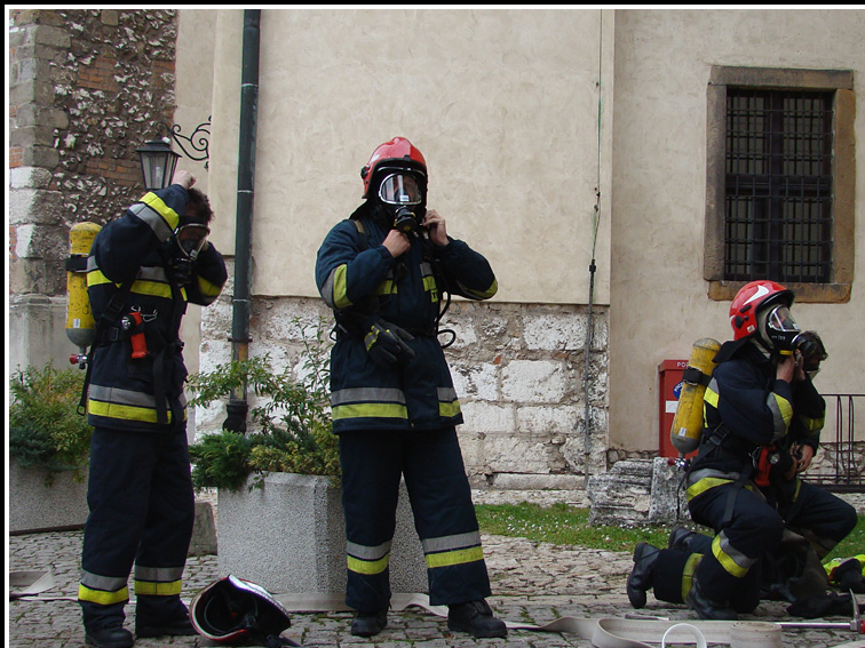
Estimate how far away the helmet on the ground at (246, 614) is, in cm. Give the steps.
Edges: (189, 612), (287, 612)
True span: about 38.1 cm
Apparent span = 287 - 189 = 98 px
Focal length: about 1020 px
Distance = focal length * true span / apparent span = 1020 * 38.1 / 98 = 396.6 cm
